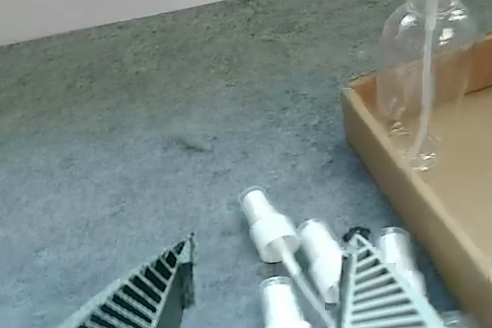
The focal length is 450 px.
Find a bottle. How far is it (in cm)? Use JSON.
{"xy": [429, 35], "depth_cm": 19.7}
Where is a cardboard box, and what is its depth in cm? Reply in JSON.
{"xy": [459, 207], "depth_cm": 23.8}
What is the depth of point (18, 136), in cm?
37.2
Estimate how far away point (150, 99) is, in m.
0.361
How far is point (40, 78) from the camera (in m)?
0.419
